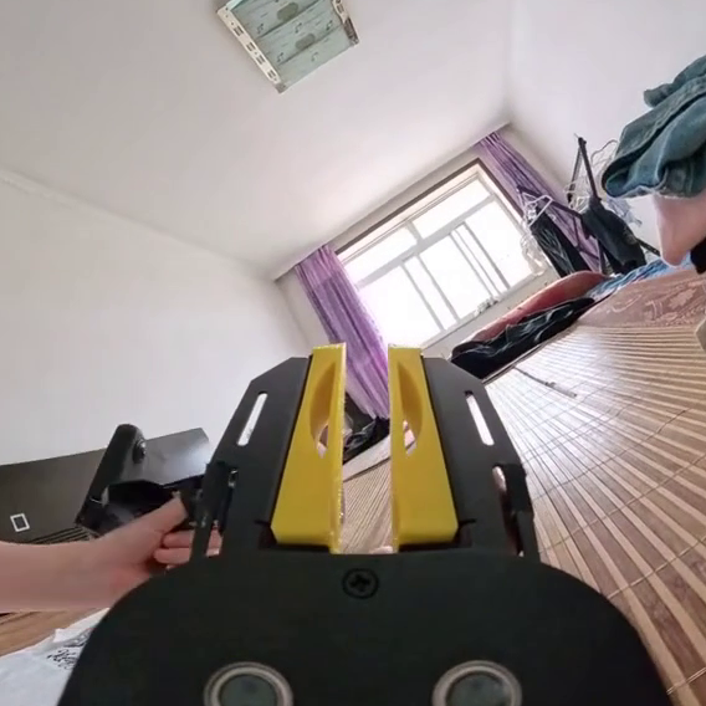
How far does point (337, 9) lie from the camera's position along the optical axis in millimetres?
1825

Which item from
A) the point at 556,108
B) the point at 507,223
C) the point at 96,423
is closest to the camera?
the point at 96,423

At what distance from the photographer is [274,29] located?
1.804m

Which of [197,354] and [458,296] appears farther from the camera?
[458,296]

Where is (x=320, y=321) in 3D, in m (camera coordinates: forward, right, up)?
(5.590, -0.532, 0.506)

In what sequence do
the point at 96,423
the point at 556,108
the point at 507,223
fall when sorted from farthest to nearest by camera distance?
the point at 507,223 > the point at 556,108 > the point at 96,423

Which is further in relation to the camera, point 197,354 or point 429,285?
point 429,285

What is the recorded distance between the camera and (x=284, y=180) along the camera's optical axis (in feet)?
12.134

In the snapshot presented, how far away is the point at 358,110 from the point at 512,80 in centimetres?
245.9

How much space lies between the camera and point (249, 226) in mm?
4201

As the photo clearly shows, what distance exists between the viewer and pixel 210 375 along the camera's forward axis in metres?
3.250

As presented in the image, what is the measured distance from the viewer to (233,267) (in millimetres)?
4652

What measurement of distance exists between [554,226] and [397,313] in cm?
300.1

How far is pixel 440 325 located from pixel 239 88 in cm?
430.9

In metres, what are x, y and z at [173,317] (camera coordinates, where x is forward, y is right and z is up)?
(3.121, -1.749, 0.304)

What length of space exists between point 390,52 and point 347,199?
2325 mm

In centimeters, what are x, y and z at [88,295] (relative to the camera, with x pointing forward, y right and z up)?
(226.2, -209.2, 38.5)

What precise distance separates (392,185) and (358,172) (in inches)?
35.41

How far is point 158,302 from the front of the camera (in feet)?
9.822

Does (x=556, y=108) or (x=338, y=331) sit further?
(x=338, y=331)

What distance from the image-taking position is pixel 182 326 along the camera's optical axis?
318.4 cm

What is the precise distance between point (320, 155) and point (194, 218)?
5.328ft

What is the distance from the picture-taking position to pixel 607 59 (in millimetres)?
1895
